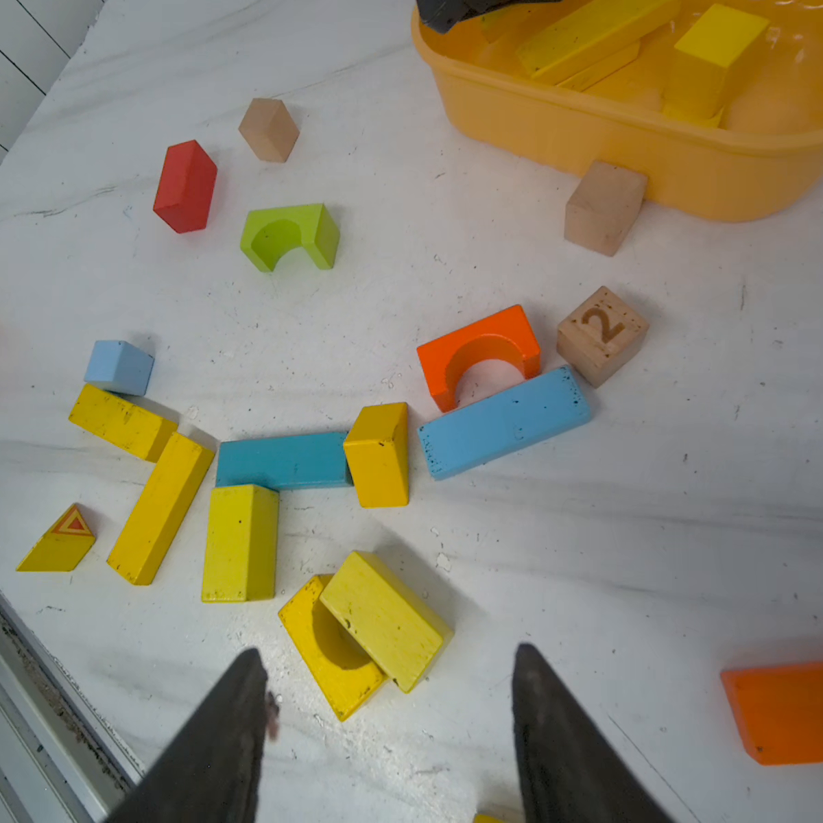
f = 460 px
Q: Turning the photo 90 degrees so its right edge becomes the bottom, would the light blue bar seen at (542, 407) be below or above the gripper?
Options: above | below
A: below
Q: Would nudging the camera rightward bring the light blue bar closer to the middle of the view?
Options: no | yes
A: yes
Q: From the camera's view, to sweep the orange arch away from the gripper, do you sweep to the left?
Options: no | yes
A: no
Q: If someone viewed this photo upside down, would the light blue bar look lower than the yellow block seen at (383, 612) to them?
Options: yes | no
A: yes
